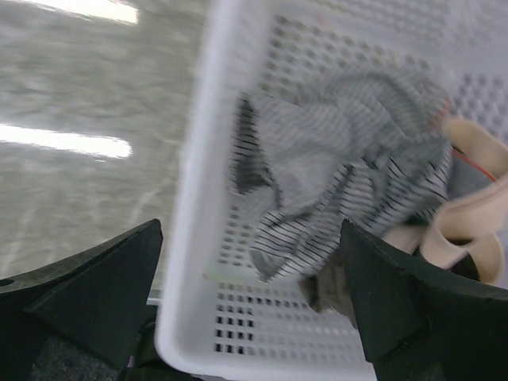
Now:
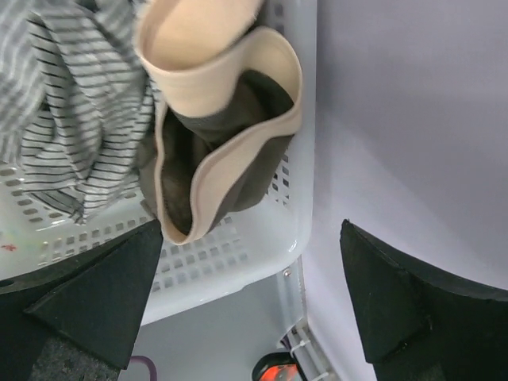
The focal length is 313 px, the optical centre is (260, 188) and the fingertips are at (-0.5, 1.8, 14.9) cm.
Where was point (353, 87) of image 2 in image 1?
out of view
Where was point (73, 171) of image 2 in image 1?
[289, 247]
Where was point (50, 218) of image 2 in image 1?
[234, 265]
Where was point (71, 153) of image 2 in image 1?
[302, 238]
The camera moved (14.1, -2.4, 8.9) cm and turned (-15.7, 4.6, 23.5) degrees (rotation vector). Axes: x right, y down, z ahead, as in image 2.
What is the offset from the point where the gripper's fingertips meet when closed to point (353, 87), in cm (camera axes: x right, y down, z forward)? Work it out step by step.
Same point in image 1: out of view, so can't triangulate
Depth ≈ 18.7 cm
Right of the camera = (x − centre x) × depth / focal length = (353 − 260) × 18.7 / 313 = 5.6 cm
Down from the camera = (y − centre y) × depth / focal length = (87 − 188) × 18.7 / 313 = -6.0 cm
Offset = (right, down, depth) − fingertips = (5.6, -6.0, 18.7) − (-0.5, 1.8, 14.9) = (6.1, -7.8, 3.8) cm
Between the fingers? no
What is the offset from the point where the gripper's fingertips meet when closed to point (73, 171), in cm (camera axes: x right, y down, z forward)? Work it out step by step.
Same point in image 1: (289, 247)
Lens distortion: small
Without the rotation = (289, 247) rotated by (15.7, -4.6, -23.5) degrees = (268, 152)
Parallax in x = 268 − 73 = 195 px
Pixels from centre = 268 − 260 = 8 px
Depth = (focal length × move right − pixels from centre × move ahead) / parallax = (313 × 14.1 − 8 × 8.9) / 195 = (4413.3 − 71.2) / 195 = 4342.1 / 195 = 22.3 cm
Right of the camera = (x − centre x) × depth / focal length = (73 − 260) × 22.3 / 313 = -13.3 cm
Down from the camera = (y − centre y) × depth / focal length = (171 − 188) × 22.3 / 313 = -1.2 cm
Offset = (right, down, depth) − fingertips = (-13.3, -1.2, 22.3) − (-0.5, 1.8, 14.9) = (-12.8, -3.0, 7.4) cm
Between the fingers? no
